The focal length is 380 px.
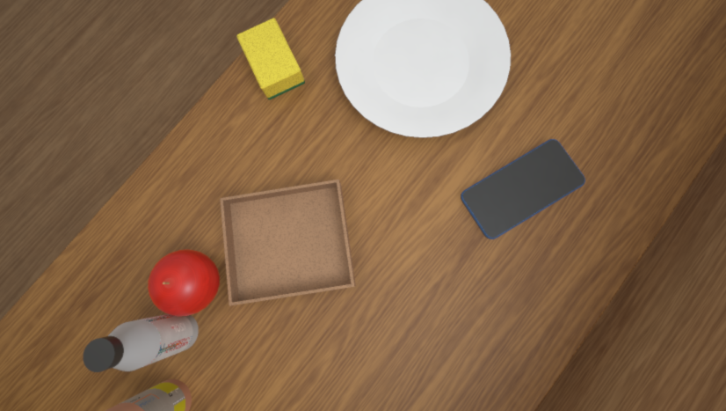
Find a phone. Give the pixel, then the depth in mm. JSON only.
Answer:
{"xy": [522, 188], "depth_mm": 500}

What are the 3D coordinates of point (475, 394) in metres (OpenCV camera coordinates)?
(0.138, 0.230, 0.466)

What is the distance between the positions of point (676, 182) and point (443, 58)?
0.348 m

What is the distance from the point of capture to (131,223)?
522 millimetres

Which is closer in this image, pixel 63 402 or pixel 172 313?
pixel 172 313

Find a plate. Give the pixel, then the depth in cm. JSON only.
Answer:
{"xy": [423, 61], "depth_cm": 54.2}

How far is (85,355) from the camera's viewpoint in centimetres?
35.2

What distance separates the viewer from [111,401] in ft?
1.584

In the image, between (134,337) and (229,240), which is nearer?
(134,337)

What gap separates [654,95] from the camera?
20.59 inches

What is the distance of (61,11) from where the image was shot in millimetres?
1677

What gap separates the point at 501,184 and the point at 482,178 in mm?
26

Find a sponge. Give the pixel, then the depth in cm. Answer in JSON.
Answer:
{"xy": [271, 59], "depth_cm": 51.6}

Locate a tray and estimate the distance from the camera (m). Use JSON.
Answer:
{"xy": [286, 242], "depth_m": 0.506}

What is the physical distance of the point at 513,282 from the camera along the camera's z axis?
488 millimetres

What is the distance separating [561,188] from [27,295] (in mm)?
722

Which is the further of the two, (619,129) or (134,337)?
(619,129)

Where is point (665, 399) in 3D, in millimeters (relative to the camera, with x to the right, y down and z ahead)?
(311, 199, 393)

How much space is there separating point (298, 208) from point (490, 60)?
33.3 cm

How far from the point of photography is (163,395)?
435mm

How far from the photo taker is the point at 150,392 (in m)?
0.429
